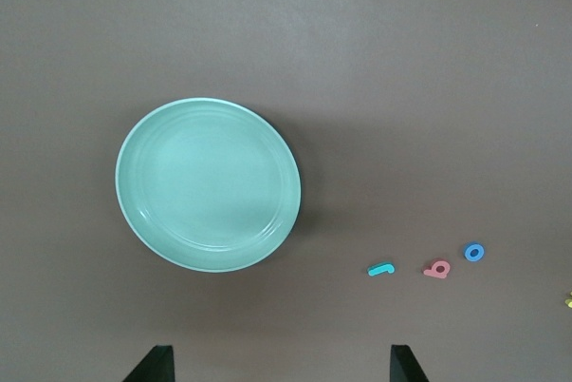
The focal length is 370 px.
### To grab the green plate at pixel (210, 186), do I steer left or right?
left

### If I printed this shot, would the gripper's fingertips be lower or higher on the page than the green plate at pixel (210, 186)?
lower

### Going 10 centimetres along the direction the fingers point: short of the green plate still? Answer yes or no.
yes

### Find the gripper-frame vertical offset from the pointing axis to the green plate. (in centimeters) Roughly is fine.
7 up

